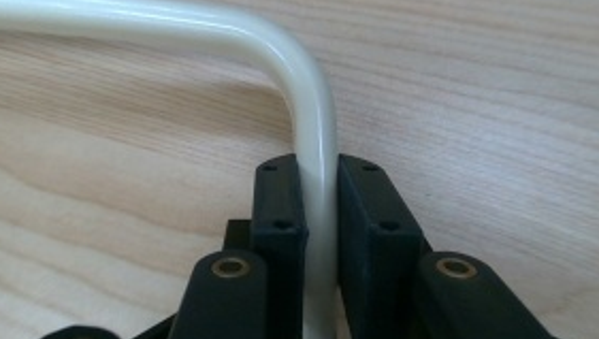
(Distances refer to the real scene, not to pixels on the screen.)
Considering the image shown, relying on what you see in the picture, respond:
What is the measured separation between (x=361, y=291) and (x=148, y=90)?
0.091 meters

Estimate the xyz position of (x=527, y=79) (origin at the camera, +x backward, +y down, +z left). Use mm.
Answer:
(-133, -25, -63)

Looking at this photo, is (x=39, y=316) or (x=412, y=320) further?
(x=39, y=316)

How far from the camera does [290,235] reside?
0.075m

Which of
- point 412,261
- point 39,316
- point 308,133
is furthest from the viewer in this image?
point 39,316

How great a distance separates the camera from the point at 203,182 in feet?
0.418

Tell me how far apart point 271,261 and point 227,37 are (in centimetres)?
4.9

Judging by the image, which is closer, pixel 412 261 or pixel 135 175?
pixel 412 261

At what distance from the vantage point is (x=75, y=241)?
124mm

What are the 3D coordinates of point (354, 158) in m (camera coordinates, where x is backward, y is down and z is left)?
(-0.099, -0.002, -0.011)

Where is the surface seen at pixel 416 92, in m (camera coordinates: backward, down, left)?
(-0.133, -0.022, -0.033)

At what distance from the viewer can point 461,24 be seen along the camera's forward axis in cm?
13.8

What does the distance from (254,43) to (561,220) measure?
0.089 m

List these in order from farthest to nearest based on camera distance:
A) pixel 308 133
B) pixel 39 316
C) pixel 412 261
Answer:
pixel 39 316 → pixel 308 133 → pixel 412 261

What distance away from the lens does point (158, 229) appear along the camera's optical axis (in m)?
0.124

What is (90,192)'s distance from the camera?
127 millimetres

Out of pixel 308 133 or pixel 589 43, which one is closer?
pixel 308 133

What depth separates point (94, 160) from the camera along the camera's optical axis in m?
0.130

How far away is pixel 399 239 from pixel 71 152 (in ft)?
0.332

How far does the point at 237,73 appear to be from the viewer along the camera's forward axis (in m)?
0.136

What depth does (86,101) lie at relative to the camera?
0.444 ft

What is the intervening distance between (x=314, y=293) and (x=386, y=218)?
0.077 ft
